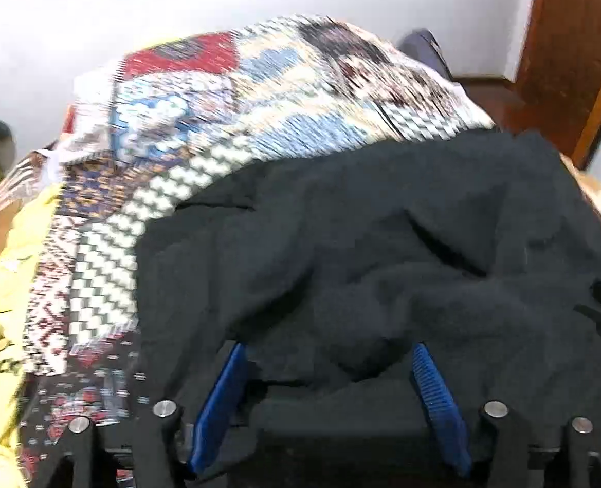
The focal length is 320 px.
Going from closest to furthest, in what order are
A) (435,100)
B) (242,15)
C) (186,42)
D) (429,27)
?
(435,100) → (186,42) → (242,15) → (429,27)

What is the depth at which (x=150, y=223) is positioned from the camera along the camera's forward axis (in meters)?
0.294

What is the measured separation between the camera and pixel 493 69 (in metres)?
1.596

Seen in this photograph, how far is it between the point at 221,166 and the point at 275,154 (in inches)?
2.72

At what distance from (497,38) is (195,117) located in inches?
79.57

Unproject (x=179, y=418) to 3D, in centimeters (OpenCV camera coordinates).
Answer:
(-3.4, 4.6, 7.0)

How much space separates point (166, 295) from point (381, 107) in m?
0.351

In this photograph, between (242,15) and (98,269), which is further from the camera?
(242,15)

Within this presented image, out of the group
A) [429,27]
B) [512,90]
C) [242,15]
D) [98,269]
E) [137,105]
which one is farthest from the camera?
[512,90]

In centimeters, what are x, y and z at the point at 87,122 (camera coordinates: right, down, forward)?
(-35.8, -20.7, 40.8)

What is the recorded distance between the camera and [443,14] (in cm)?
125.2

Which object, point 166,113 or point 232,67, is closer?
point 166,113

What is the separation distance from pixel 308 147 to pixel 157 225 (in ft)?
0.570

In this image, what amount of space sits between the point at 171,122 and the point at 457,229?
1.499 feet

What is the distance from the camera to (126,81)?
45.4 centimetres

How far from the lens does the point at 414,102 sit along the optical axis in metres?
0.488

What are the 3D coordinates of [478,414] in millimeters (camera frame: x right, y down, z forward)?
(48, 46, 66)

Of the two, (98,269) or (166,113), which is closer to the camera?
(98,269)

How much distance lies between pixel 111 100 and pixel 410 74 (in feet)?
1.790

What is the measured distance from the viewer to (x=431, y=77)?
54.3 centimetres

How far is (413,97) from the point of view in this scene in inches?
19.27

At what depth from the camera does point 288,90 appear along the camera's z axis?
47.8cm

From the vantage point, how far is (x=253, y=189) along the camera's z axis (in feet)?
0.909
